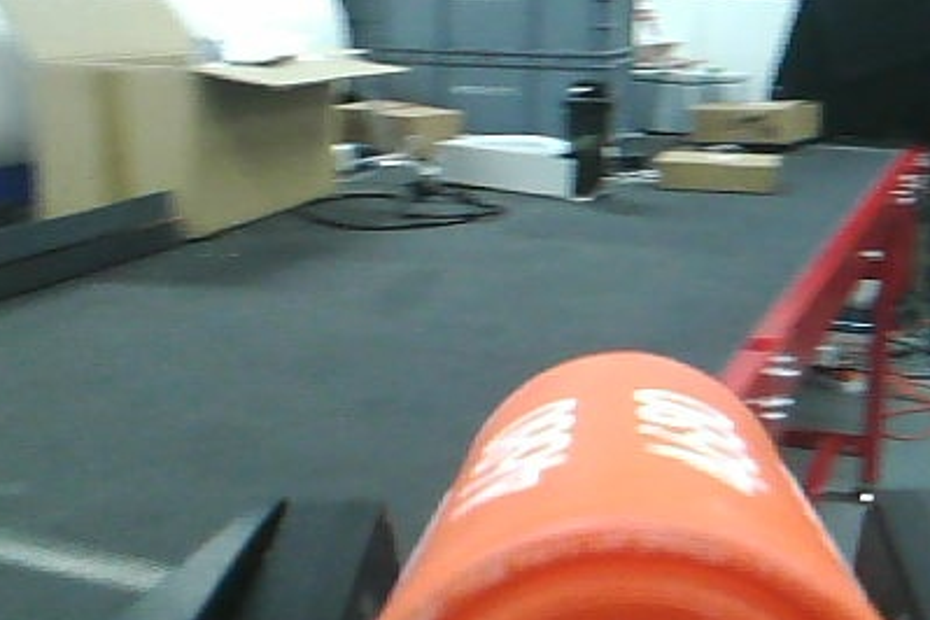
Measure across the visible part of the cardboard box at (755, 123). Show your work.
Physical size: about 32.2 cm
Opposite edges: (695, 123), (821, 123)
Size in pixels = 821 - 695 = 126 px
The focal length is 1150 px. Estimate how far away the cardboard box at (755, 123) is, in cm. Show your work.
Distance from the camera = focal length * physical size / size in pixels = 1150 * 32.2 / 126 = 293.9 cm
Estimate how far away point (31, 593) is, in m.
0.705
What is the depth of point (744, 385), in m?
1.083
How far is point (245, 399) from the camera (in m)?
1.089
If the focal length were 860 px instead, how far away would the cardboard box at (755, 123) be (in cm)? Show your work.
Distance from the camera = focal length * physical size / size in pixels = 860 * 32.2 / 126 = 219.8 cm
